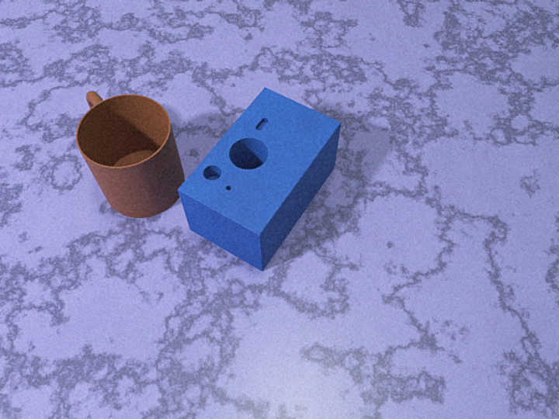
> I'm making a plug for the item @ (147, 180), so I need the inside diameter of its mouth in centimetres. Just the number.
7.6
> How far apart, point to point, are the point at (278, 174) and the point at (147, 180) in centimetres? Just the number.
11.1
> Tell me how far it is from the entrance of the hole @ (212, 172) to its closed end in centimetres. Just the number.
1.6
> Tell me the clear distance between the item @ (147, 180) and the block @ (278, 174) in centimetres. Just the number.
2.8
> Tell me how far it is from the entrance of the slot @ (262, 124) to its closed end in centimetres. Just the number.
0.6
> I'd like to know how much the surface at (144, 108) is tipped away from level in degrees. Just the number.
90
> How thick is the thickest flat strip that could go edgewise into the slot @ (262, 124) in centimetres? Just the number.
0.6
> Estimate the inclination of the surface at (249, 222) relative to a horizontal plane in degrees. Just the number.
0
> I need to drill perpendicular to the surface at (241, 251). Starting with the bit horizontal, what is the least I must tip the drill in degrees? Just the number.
0
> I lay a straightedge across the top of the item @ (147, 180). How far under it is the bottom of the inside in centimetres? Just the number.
7.9
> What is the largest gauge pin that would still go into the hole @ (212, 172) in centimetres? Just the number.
1.5
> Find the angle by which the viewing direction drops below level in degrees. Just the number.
60
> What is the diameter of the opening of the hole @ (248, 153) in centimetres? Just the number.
3.3
